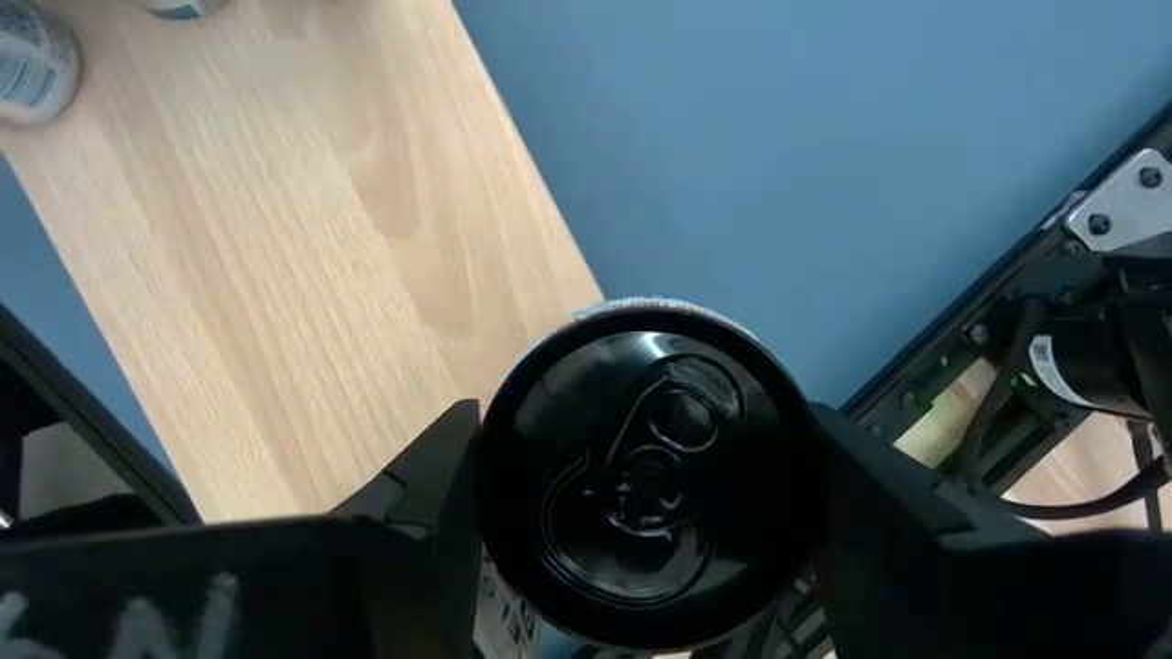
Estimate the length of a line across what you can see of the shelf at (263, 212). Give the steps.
True size ≈ 18.7 cm
Edges: (88, 309), (492, 86)
Apparent size = √((492 − 88)² + (309 − 86)²) = 461 px
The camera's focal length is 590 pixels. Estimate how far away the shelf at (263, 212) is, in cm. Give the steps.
Depth = focal length × true size ÷ apparent size = 590 × 18.7 ÷ 461 = 23.9 cm
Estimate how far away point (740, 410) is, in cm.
8.7
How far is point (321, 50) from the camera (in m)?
0.231
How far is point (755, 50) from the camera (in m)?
0.268
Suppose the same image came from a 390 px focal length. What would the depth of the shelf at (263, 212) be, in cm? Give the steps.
Depth = focal length × true size ÷ apparent size = 390 × 18.7 ÷ 461 = 15.8 cm
